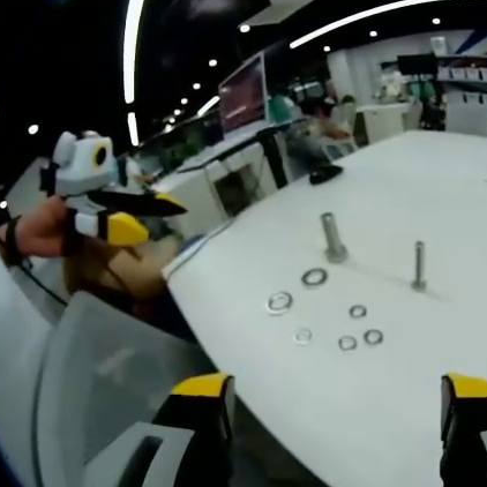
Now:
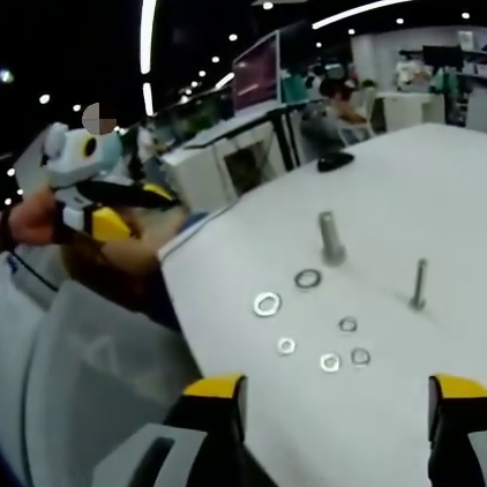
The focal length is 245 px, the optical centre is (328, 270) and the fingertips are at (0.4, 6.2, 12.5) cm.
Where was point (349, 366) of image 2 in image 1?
[364, 346]
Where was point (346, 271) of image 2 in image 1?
[350, 266]
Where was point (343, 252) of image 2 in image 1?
[345, 250]
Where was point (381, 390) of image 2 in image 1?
[396, 364]
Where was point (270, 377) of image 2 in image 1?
[289, 365]
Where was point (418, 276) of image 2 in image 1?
[417, 260]
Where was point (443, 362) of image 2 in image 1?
[450, 339]
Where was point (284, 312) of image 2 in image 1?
[295, 307]
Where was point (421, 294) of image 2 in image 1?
[422, 277]
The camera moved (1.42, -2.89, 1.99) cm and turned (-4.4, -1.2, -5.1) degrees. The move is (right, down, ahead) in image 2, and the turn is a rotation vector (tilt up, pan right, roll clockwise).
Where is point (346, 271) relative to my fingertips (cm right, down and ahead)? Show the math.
In image 1: (350, 266)
Lens distortion: small
Without the rotation = (350, 266) rotated by (4.4, 1.2, 5.1) degrees = (356, 249)
Disparity in y = 249 − 271 = -22 px
Pixels from centre = 249 − 270 = -21 px
Depth = (focal length × move down − pixels from centre × move ahead) / disparity = (245 × (-2.89) − (-21) × 1.99) / (-22) = (-708.05 − (-41.79)) / (-22) = -666.26 / (-22) = 30.3 cm
Right of the camera = (x − centre x) × depth / focal length = (346 − 328) × 30.3 / 245 = 2.2 cm
Down from the camera = (y − centre y) × depth / focal length = (271 − 270) × 30.3 / 245 = 0.1 cm
Offset = (right, down, depth) − fingertips = (2.2, 0.1, 30.3) − (0.4, 6.2, 12.5) = (1.8, -6.1, 17.8) cm
Is that point where the fingertips would close? no
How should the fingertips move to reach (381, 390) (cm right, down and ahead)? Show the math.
In image 1: (396, 364)
Lens distortion: too large to triangulate
Estimated depth ≈ 18.7 cm
Right of the camera ≈ 4.5 cm
Down from the camera ≈ 10.2 cm
Offset = (right, down, depth) − fingertips = (4.5, 10.2, 18.7) − (0.4, 6.2, 12.5) = (4.1, 4.0, 6.2) cm
Is that point where the fingertips would close? no
